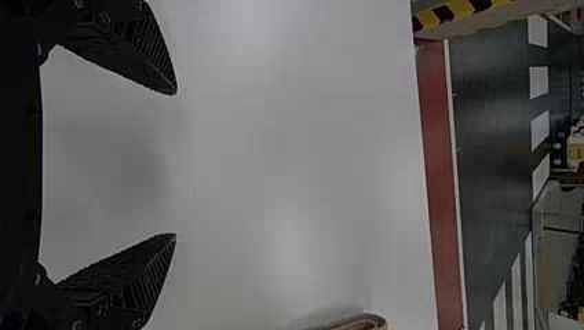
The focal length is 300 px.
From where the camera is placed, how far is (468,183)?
3108mm

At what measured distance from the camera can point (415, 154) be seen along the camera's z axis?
0.48 meters

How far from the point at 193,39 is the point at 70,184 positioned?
0.13m

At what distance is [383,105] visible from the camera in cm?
41.6

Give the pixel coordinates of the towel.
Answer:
(361, 322)

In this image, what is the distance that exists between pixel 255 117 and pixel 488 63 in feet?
13.84

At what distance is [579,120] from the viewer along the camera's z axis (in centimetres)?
817.7

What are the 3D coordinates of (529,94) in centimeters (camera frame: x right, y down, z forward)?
(419.4, -123.1, 521.5)

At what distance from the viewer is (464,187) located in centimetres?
302.3

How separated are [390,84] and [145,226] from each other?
36.3 centimetres

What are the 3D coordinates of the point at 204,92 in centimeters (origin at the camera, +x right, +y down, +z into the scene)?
(-7.0, -5.7, 23.7)

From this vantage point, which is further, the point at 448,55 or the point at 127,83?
the point at 448,55

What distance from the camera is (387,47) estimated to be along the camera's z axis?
42.2 cm

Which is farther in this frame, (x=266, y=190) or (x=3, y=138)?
(x=266, y=190)

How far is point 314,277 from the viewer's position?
32.5 centimetres

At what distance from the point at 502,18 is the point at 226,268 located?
2.54m

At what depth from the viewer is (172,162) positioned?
221mm

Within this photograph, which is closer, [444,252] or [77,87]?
[77,87]
